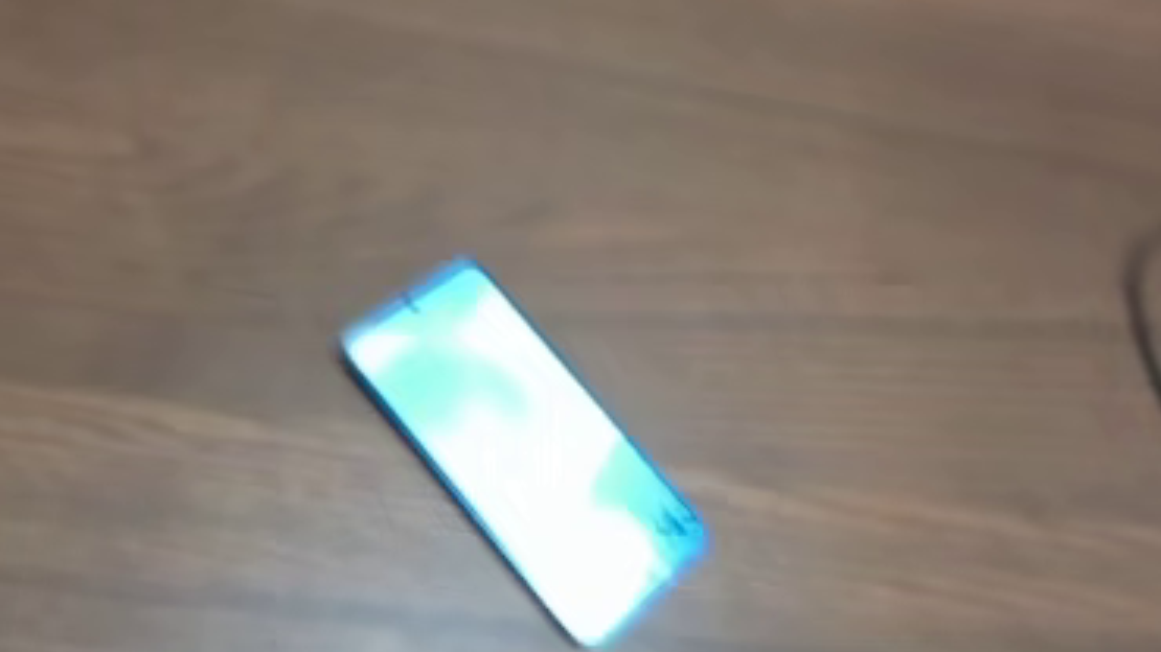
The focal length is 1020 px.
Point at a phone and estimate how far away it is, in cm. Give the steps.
Location: (585, 515)
Opposite edges: (393, 301), (652, 596)
Apparent span = √((652 − 393)² + (596 − 301)²) = 393 px
True span ≈ 16.2 cm
Depth = focal length × true span / apparent span = 1020 × 16.2 / 393 = 42.0 cm
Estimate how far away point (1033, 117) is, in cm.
56.1
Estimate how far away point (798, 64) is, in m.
0.54
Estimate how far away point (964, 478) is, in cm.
46.9
